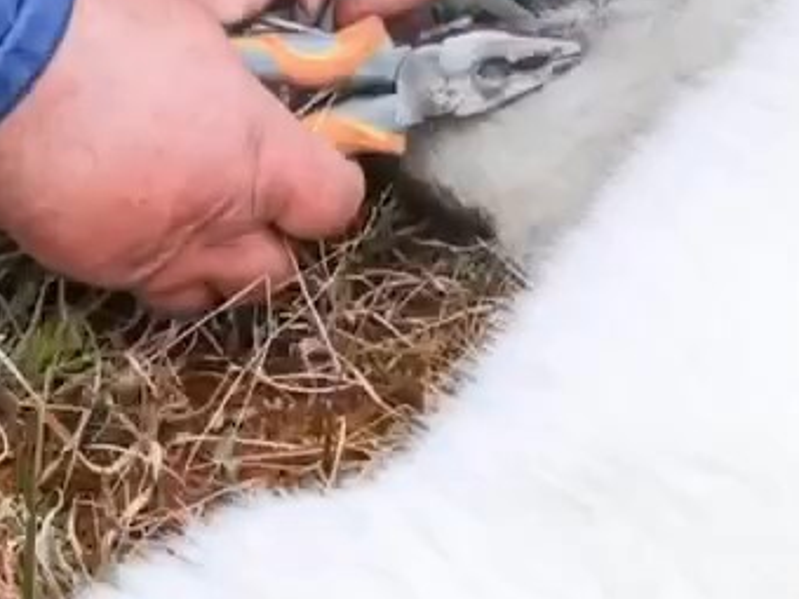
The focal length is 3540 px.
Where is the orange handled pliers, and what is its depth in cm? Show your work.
Position in the image: (403, 76)
Edges: (259, 78), (574, 64)
Apparent size = sqrt((574 - 259)^2 + (78 - 64)^2) = 315 px
Actual size ≈ 8.6 cm
Distance from the camera = focal length * actual size / apparent size = 3540 * 8.6 / 315 = 96.6 cm
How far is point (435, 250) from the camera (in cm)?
102.1
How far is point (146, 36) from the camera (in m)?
0.896
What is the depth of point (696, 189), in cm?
82.8
